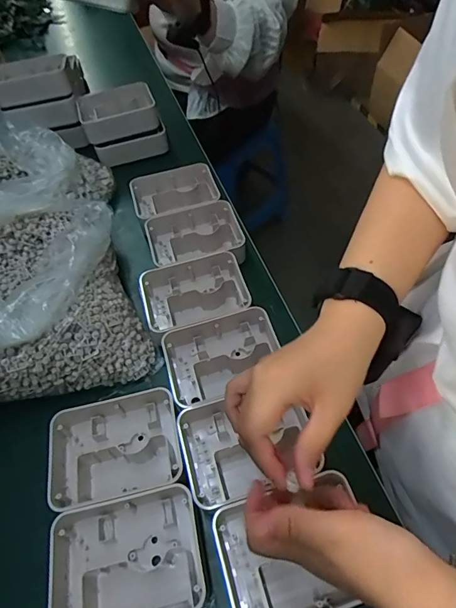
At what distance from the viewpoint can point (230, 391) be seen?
30.3cm

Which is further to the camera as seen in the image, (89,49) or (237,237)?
(89,49)

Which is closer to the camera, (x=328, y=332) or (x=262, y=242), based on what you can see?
(x=328, y=332)

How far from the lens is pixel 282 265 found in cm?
167.3

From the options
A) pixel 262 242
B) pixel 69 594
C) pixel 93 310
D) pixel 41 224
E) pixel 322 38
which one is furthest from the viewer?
pixel 322 38

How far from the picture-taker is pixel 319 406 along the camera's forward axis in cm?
25.2

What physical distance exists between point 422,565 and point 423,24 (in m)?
2.06

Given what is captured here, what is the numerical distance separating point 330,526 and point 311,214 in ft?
5.08

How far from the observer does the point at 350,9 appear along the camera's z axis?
2.14 m

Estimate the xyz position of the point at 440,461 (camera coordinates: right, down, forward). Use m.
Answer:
(0.161, 0.120, 0.307)

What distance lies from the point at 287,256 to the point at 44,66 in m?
1.17

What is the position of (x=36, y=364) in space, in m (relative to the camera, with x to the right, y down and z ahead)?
(-0.200, 0.063, 0.423)

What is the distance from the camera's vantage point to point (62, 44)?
1020mm

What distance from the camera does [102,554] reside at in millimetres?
381

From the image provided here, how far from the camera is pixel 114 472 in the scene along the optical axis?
0.42m

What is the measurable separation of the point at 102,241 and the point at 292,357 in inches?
13.29

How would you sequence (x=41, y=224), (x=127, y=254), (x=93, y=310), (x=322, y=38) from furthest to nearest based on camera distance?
(x=322, y=38)
(x=127, y=254)
(x=41, y=224)
(x=93, y=310)

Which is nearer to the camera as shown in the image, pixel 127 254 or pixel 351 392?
pixel 351 392

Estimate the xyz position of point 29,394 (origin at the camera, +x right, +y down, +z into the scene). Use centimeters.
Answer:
(-21.5, 9.8, 43.8)

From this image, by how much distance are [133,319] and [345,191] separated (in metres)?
1.40

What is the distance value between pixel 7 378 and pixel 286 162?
1387 millimetres

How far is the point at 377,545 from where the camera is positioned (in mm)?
212

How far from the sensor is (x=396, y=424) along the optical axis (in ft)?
1.15
